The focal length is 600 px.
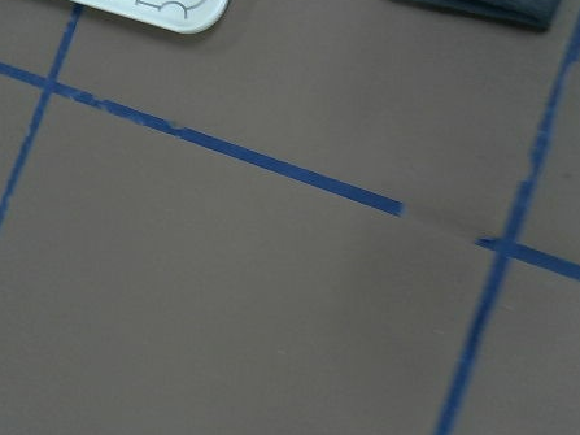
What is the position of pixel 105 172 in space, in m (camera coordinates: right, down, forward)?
(-0.150, -0.037, 0.492)

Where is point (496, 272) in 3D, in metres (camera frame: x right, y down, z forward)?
(0.135, 0.036, 0.390)

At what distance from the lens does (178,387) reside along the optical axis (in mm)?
451

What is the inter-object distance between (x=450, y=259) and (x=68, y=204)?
309 mm

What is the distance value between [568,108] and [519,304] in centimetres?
13.3

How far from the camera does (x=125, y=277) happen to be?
1.561 feet

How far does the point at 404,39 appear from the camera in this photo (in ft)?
1.399

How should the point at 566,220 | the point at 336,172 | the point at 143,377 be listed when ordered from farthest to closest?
the point at 143,377, the point at 336,172, the point at 566,220

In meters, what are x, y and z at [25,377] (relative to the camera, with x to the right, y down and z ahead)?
(-0.211, 0.127, 0.493)

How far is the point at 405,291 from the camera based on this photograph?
407 mm

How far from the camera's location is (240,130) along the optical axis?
45.9cm

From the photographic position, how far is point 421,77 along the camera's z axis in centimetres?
41.9

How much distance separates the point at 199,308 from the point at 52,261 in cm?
13.7

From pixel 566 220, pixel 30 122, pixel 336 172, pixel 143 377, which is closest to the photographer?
pixel 566 220

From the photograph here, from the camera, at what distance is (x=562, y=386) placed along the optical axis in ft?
1.218

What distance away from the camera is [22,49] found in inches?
21.04

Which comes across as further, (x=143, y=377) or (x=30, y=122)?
(x=30, y=122)

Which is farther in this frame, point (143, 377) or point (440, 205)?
point (143, 377)

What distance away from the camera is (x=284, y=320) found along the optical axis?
0.432 metres

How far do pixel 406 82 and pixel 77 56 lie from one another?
0.933 ft

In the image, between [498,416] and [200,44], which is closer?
[498,416]

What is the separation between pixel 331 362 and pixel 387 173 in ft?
0.449

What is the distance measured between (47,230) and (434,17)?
35.0cm
